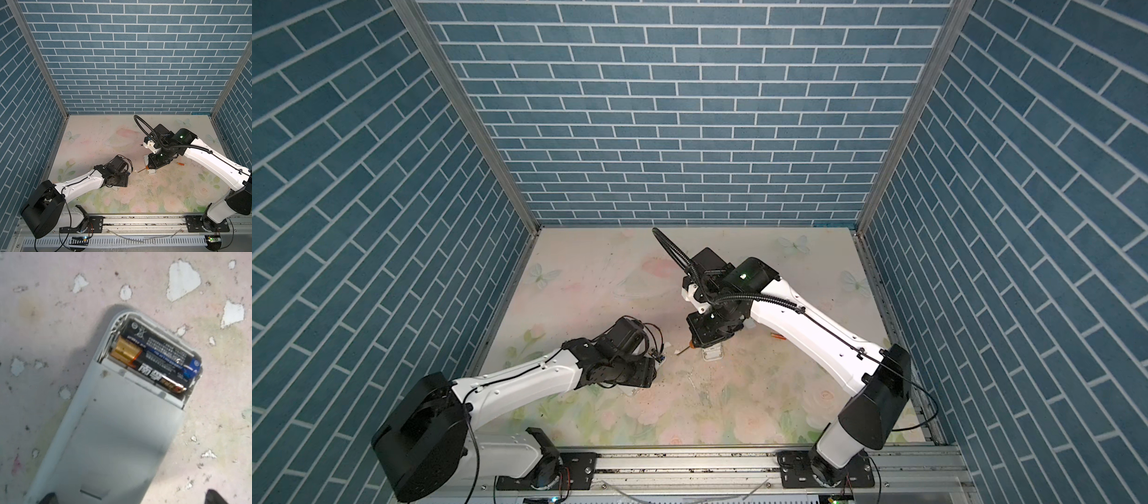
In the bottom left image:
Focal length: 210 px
- In this image, is the white remote control near (117, 434) over 44 mm away from the camera? Reply YES or NO.
- YES
- In this image, is point (96, 471) over 70 mm away from the camera? Reply YES or NO.
- YES
- In this image, is point (43, 345) over 210 mm away from the camera? Reply YES or NO.
- NO
- In this image, is point (170, 455) over 220 mm away from the camera? Reply YES or NO.
- NO
- In this image, is point (115, 361) over 200 mm away from the camera? Reply YES or NO.
- NO
